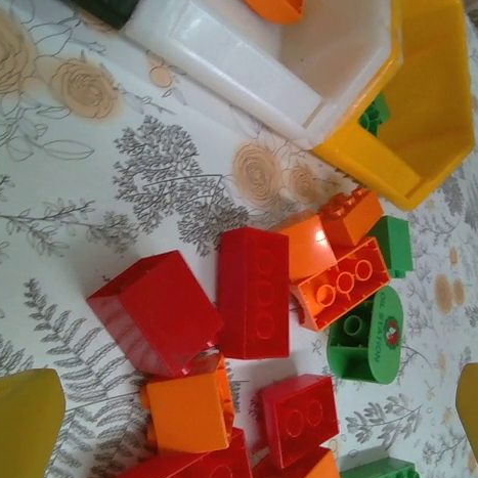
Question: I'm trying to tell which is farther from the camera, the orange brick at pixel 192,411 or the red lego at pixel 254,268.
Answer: the red lego

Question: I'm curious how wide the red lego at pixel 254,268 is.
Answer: 3.8 cm

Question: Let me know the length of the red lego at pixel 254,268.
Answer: 6.3 cm

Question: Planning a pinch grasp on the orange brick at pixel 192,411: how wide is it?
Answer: 3.6 cm

